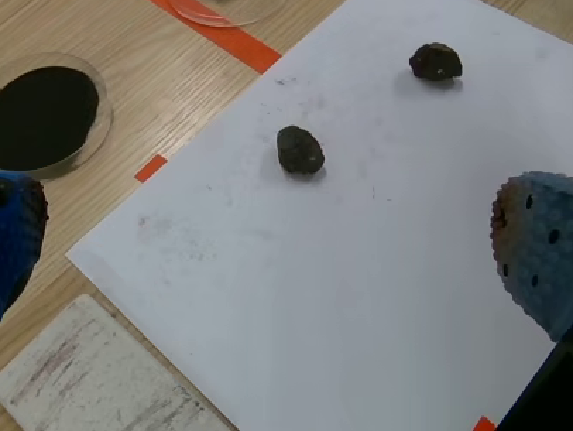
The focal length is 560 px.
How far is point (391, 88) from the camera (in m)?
0.328
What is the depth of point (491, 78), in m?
0.325
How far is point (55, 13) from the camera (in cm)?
38.2
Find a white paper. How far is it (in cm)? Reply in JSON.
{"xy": [335, 307], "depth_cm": 26.8}
